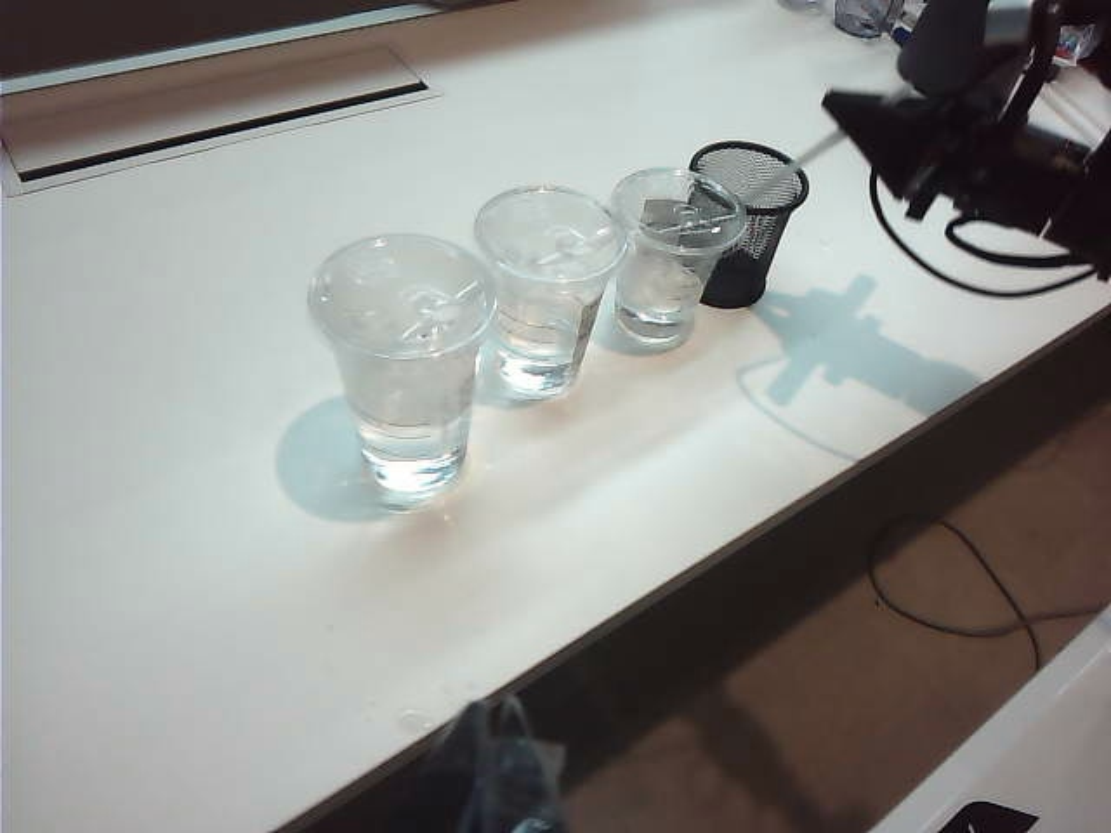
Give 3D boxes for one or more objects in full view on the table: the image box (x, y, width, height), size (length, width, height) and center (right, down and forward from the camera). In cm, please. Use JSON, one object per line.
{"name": "clear plastic cup", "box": [309, 234, 186, 276], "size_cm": [8.8, 7.8, 15.6], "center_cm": [-8.5, -1.4, 46.0]}

